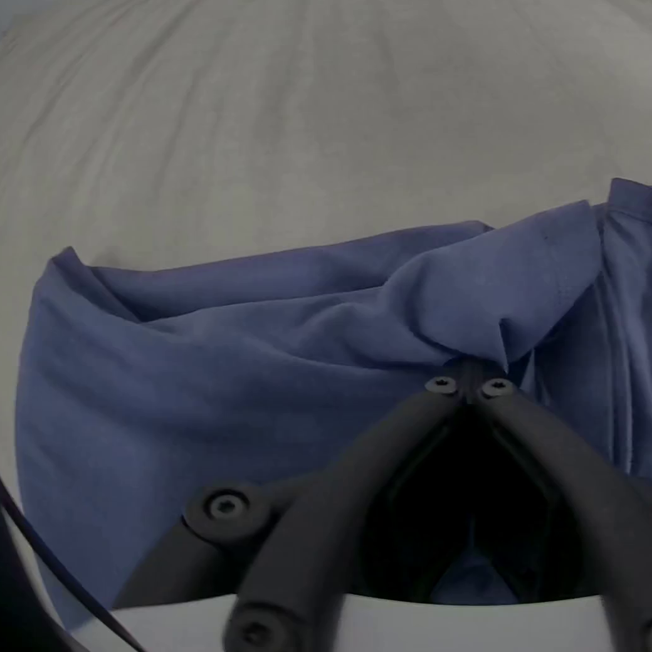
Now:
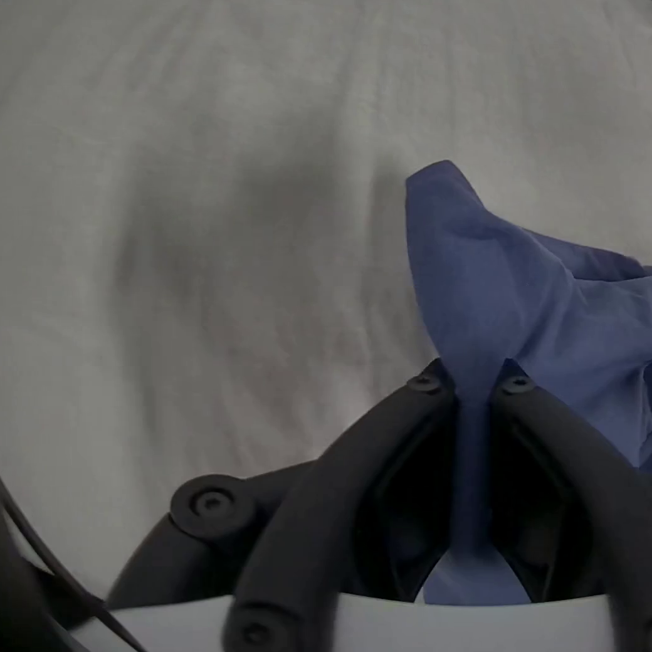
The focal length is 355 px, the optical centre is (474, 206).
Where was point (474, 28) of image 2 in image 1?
[237, 49]
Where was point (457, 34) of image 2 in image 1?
[210, 64]
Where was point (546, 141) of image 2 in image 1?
[300, 119]
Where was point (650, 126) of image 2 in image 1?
[529, 46]
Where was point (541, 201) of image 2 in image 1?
[268, 193]
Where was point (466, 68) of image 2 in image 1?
[206, 90]
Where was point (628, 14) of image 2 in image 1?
out of view
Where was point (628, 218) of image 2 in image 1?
[465, 164]
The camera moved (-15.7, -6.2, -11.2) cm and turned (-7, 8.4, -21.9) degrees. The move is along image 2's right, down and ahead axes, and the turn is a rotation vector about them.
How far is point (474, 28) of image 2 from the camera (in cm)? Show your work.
In image 1: (237, 49)
Lens distortion: too large to triangulate
Depth ≈ 29.5 cm
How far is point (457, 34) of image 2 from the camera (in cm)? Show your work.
In image 1: (210, 64)
Lens distortion: too large to triangulate
Depth ≈ 27.6 cm
